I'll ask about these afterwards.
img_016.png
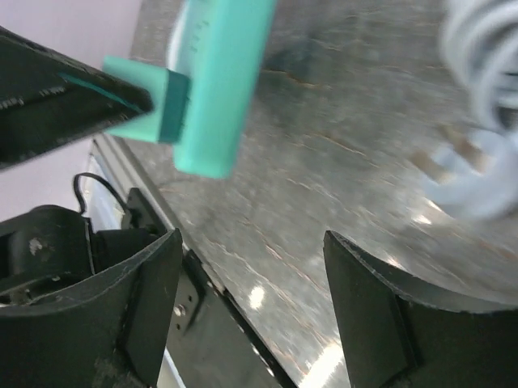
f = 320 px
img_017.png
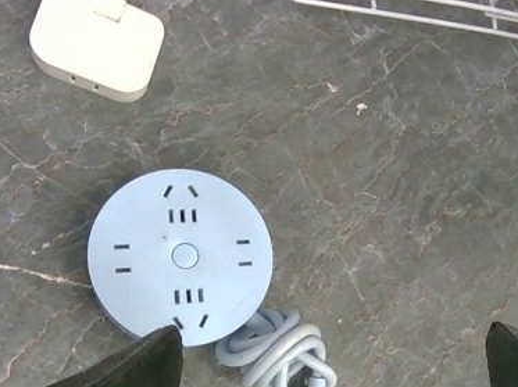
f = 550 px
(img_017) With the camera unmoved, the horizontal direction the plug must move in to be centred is right.
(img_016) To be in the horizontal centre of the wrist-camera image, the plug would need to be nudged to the left.
